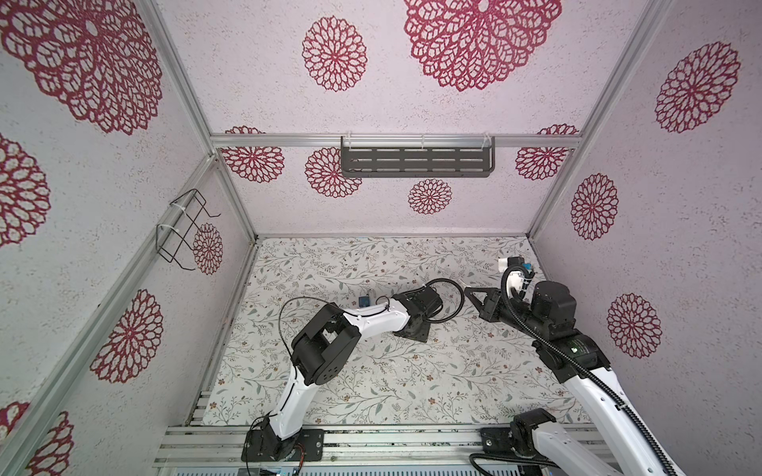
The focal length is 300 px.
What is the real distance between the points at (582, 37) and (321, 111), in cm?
72.0
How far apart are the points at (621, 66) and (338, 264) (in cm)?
102.4
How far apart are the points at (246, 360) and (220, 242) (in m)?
0.430
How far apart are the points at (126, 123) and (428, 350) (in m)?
0.955
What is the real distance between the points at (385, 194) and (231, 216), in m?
0.599
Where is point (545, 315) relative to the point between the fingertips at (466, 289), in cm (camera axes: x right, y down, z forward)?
9.3, 3.2, -17.1
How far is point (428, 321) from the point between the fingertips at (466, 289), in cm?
20.1
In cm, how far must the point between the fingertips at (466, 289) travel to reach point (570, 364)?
26.9
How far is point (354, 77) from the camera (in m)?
0.825
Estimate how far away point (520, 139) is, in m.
0.947
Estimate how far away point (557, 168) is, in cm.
105.2
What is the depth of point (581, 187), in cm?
99.4
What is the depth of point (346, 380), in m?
0.860
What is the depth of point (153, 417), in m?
0.734
